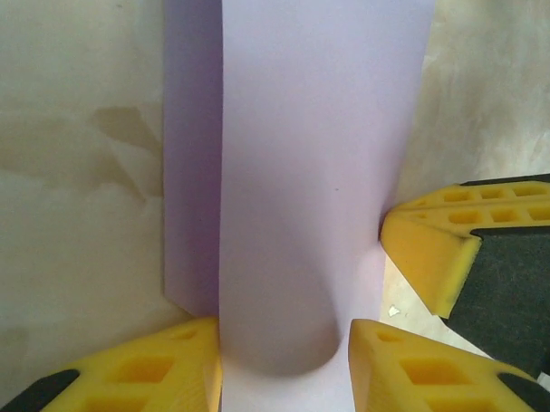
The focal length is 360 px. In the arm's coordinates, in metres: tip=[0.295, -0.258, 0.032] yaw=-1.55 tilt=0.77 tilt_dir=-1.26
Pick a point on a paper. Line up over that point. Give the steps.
Paper: pixel (323, 62)
Spot straight below the gripper: (263, 320)
Gap right in the image ≈ 0.025 m
Gap up in the image ≈ 0.070 m
Image right, in the arm's axes = (cos(yaw), sin(yaw)) = (cos(-1.55), sin(-1.55)) = (0.021, -1.000)
Image up, in the arm's axes = (-sin(yaw), cos(yaw)) = (1.000, 0.021)
Move = gap right · image right + gap up · image up = 0.025 · (0.021, -1.000) + 0.070 · (1.000, 0.021) = (0.071, -0.024) m
Target = tip + move = (0.295, -0.258) + (0.071, -0.024) = (0.366, -0.282) m
Length of the move = √(0.071² + (-0.024)²) = 0.075 m
Lined up already (within 0.02 m)? 0.075 ≥ 0.02, so no
